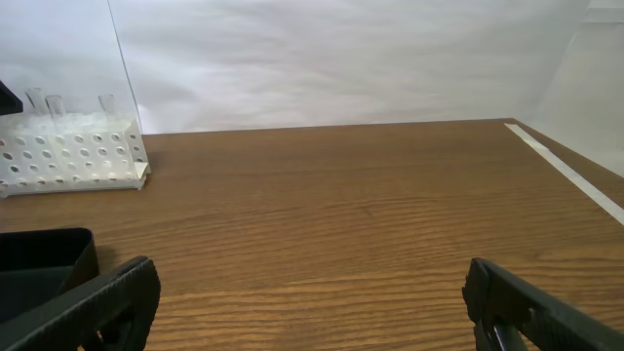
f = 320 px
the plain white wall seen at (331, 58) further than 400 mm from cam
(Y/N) Y
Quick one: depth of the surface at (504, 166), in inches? approx. 21 in
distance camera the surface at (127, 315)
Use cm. approx. 9 cm
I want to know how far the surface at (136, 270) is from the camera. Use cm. approx. 9 cm
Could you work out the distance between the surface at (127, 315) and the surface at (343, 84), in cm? approx. 58 cm
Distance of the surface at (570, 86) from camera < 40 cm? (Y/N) N
